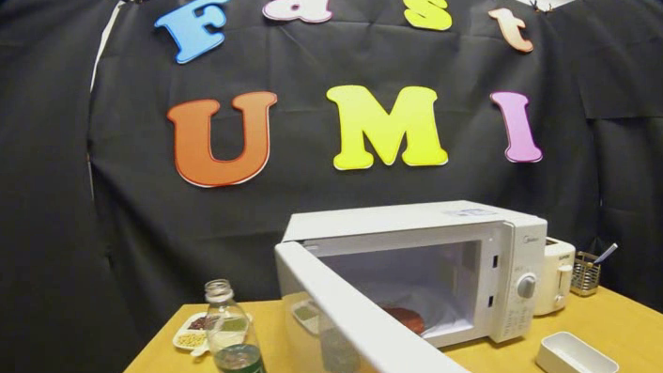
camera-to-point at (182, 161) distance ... 0.766m
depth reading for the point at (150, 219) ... 0.736m
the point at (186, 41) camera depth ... 0.795m
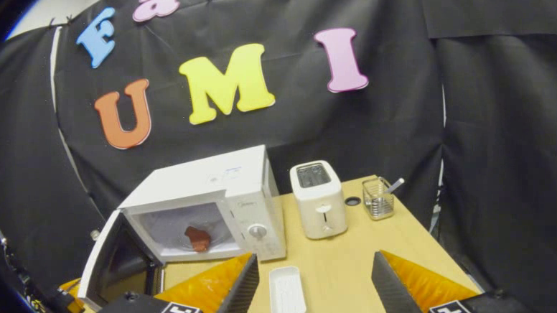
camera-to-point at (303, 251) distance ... 0.550m
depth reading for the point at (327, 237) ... 0.581m
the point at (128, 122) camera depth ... 0.880m
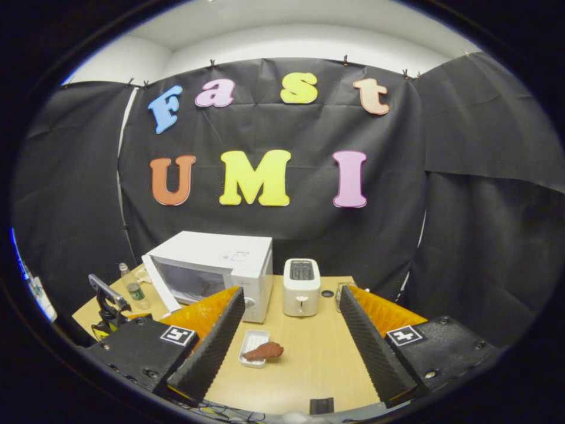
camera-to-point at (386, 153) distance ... 0.821m
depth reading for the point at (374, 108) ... 0.789m
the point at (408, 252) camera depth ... 0.873m
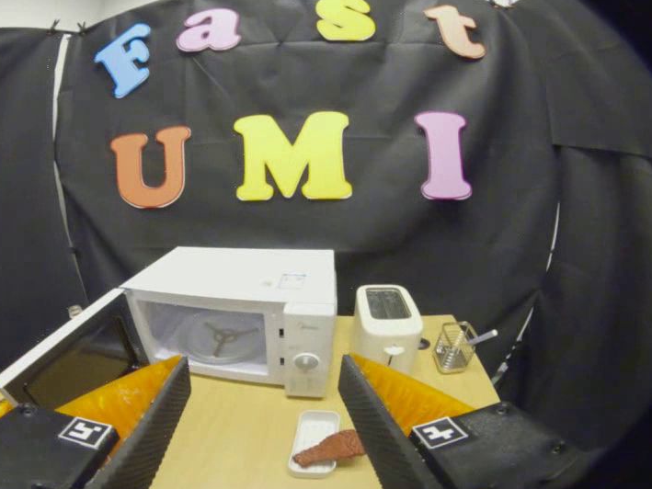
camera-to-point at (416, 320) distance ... 0.552m
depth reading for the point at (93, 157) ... 0.823m
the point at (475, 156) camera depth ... 0.819m
